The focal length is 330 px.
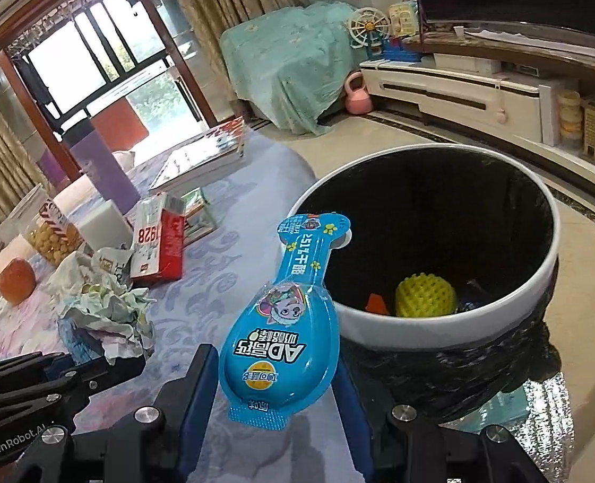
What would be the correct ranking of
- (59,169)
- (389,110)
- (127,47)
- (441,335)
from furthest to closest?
(127,47) → (59,169) → (389,110) → (441,335)

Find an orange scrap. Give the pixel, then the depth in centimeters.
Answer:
(377, 303), 28.3 centimeters

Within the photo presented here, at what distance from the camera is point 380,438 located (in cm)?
6.6

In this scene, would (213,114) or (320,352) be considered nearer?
(320,352)

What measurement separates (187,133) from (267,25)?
1395 mm

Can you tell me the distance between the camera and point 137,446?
0.184 feet

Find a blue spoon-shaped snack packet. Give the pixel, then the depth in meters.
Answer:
(286, 329), 0.106 meters

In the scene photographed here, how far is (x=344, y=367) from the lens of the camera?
96 mm

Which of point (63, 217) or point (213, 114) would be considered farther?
point (213, 114)

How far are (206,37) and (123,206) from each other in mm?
2104

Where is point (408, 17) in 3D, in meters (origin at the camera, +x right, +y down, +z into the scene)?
(0.552, -1.094, 1.256)

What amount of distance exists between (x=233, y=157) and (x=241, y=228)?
0.177 meters

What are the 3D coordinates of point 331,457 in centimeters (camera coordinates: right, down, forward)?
(1.8, 10.2, 13.2)

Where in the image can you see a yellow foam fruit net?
(424, 297)

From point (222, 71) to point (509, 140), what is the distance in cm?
199.2

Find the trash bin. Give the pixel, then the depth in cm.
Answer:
(451,329), 13.3 cm

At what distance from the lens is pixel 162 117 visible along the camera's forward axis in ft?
10.429

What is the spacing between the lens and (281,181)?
0.350 m

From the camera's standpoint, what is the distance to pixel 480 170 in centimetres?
23.1

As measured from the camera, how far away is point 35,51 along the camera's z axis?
2.142 metres

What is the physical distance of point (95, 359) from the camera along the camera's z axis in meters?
0.152
